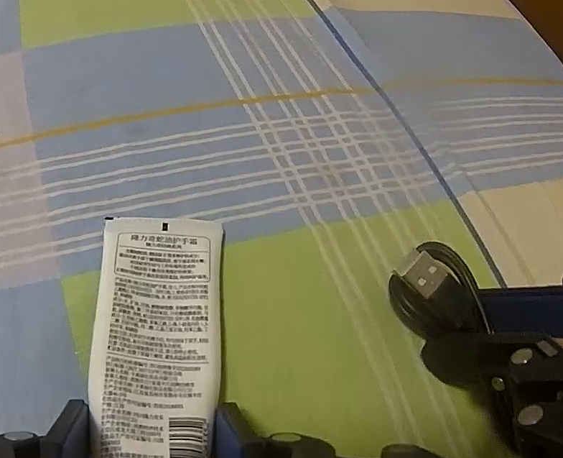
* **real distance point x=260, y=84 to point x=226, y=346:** 143 millimetres.
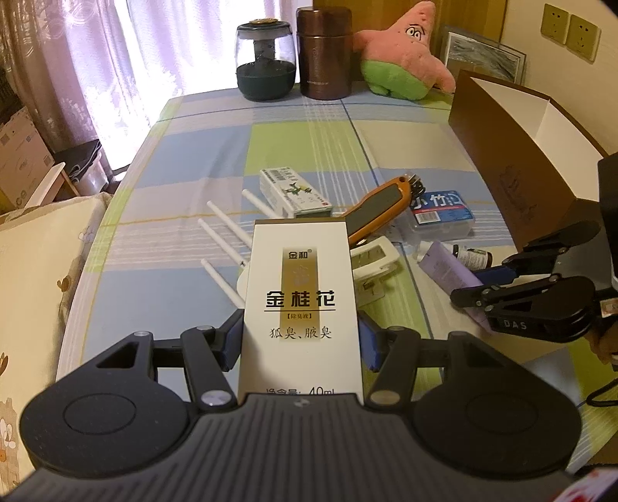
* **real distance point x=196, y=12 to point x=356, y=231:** 1438 millimetres.
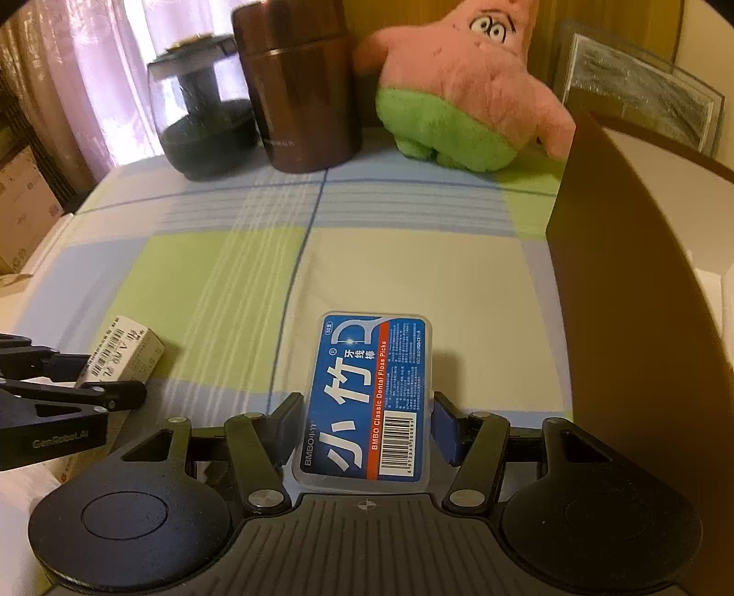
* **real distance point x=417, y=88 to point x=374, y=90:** 80 millimetres.
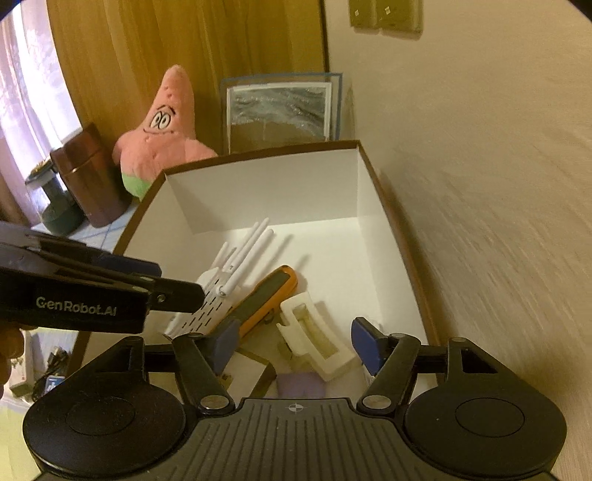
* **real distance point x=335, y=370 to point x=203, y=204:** 267 millimetres.
